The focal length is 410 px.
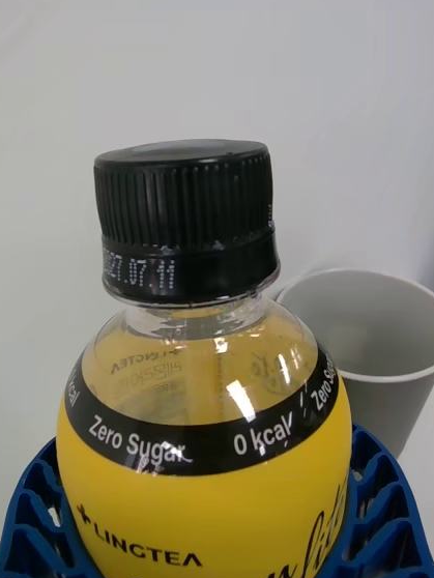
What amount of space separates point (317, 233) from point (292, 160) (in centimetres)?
12.0

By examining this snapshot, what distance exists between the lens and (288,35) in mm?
378

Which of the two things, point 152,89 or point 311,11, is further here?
point 311,11

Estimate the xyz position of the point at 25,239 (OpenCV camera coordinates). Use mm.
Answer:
(-137, -35, 288)

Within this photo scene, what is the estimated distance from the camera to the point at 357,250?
61.8 centimetres

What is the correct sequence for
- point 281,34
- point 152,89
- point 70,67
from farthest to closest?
1. point 281,34
2. point 152,89
3. point 70,67

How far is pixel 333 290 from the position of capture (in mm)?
563

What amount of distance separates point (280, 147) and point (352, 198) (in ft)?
0.574

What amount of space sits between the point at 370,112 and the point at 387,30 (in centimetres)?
8.9

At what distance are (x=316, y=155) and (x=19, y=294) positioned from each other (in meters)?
0.352

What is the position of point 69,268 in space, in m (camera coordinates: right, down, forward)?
(-0.116, -0.016, 0.319)

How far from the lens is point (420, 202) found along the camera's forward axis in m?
0.693

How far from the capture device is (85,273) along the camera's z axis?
1.085 feet

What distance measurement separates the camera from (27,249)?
0.292 m

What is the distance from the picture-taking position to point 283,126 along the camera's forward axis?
0.420 metres

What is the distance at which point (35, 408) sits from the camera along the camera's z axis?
1.125 feet

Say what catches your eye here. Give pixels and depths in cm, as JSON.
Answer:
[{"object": "gray bin", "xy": [378, 343], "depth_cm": 57.4}]

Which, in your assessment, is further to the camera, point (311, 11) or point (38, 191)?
point (311, 11)
